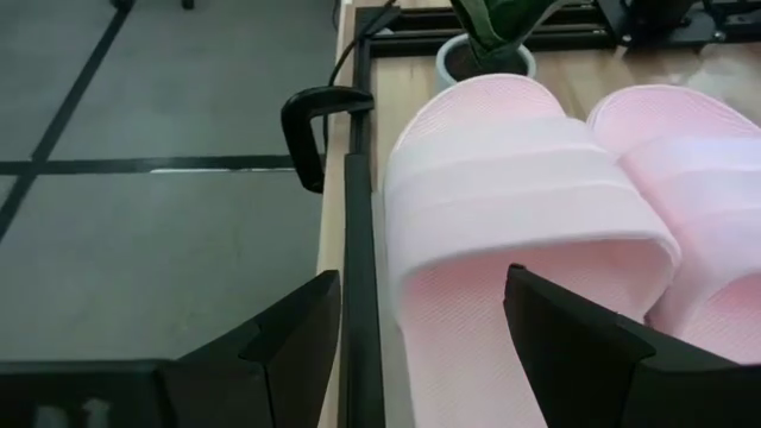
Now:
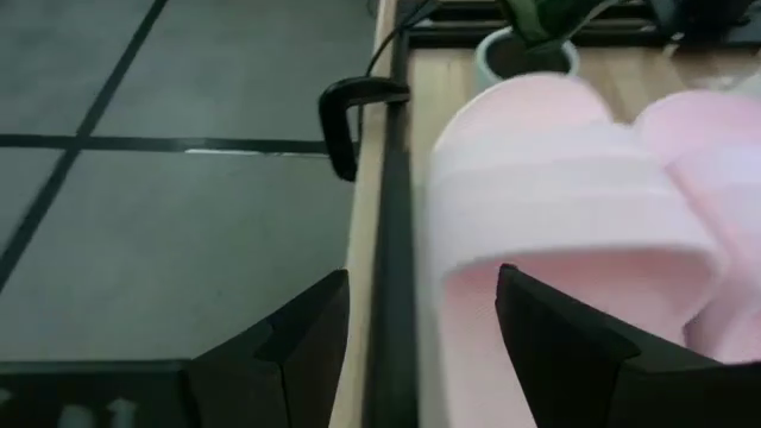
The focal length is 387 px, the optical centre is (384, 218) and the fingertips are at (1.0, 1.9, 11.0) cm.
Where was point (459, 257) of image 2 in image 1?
[417, 260]
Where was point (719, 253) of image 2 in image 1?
[673, 241]
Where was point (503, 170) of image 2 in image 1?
[459, 170]
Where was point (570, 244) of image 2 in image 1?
[527, 239]
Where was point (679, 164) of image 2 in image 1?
[631, 157]
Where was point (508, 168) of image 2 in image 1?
[464, 167]
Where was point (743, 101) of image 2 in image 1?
[691, 95]
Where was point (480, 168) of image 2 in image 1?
[436, 169]
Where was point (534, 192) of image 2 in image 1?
[491, 189]
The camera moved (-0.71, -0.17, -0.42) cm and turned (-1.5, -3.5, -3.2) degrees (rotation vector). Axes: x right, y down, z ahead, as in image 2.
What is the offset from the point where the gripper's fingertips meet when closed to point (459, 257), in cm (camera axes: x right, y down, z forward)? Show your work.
Match in image 1: (417, 260)
Lens distortion: small
Corrected for the turn = (417, 260) rotated by (1.5, 3.5, 3.2) degrees = (439, 252)
Parallax in x = 439 - 459 = -20 px
Pixels from centre = 439 - 384 = 55 px
Depth = (focal length * move right - pixels from centre * move ahead) / parallax = (387 * (-0.71) - 55 * (-0.42)) / (-20) = (-274.77 - (-23.1)) / (-20) = -251.67 / (-20) = 12.6 cm
Right of the camera = (x - centre x) * depth / focal length = (459 - 384) * 12.6 / 387 = 2.4 cm
Down from the camera = (y - centre y) * depth / focal length = (257 - 218) * 12.6 / 387 = 1.3 cm
Offset = (right, down, depth) - fingertips = (2.4, 1.3, 12.6) - (1.0, 1.9, 11.0) = (1.4, -0.6, 1.6) cm
Would the fingertips close on that exact spot? no
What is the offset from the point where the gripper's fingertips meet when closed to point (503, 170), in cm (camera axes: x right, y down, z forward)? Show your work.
Match in image 1: (459, 170)
Lens distortion: small
Corrected for the turn = (459, 170) rotated by (1.5, 3.5, 3.2) degrees = (487, 164)
Parallax in x = 487 - 503 = -16 px
Pixels from centre = 487 - 384 = 103 px
Depth = (focal length * move right - pixels from centre * move ahead) / parallax = (387 * (-0.71) - 103 * (-0.42)) / (-16) = (-274.77 - (-43.26)) / (-16) = -231.51 / (-16) = 14.5 cm
Right of the camera = (x - centre x) * depth / focal length = (503 - 384) * 14.5 / 387 = 4.5 cm
Down from the camera = (y - centre y) * depth / focal length = (170 - 218) * 14.5 / 387 = -1.8 cm
Offset = (right, down, depth) - fingertips = (4.5, -1.8, 14.5) - (1.0, 1.9, 11.0) = (3.5, -3.7, 3.5) cm
Would the fingertips close on that exact spot? no
